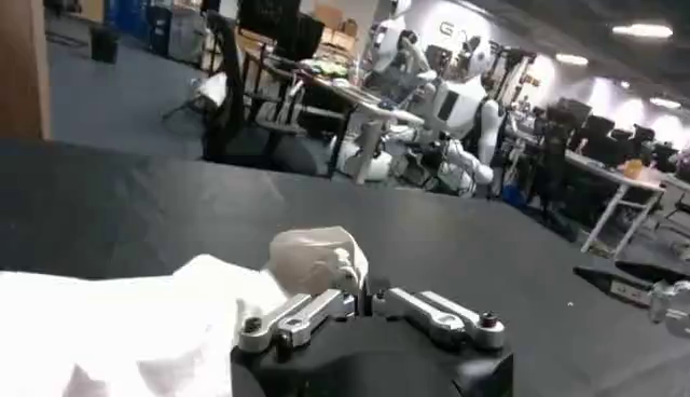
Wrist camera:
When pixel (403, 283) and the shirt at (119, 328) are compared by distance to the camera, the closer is the shirt at (119, 328).
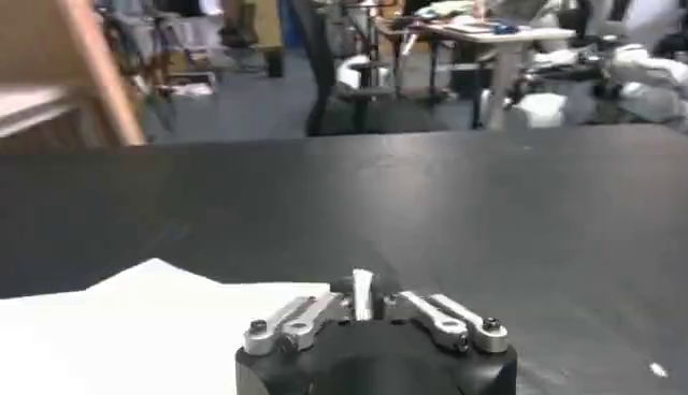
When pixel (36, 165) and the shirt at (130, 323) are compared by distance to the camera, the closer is the shirt at (130, 323).
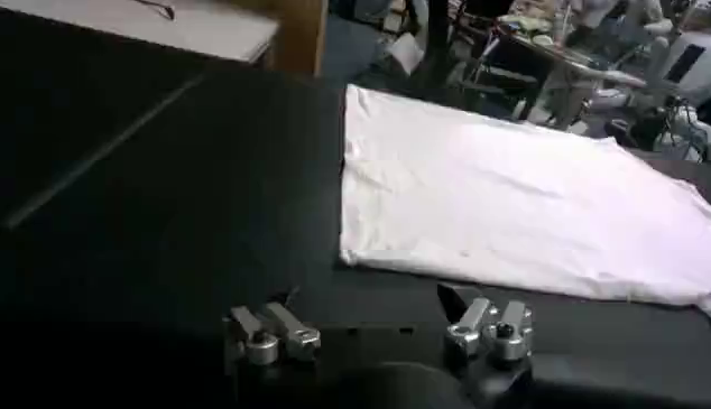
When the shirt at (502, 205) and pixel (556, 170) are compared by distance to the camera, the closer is the shirt at (502, 205).
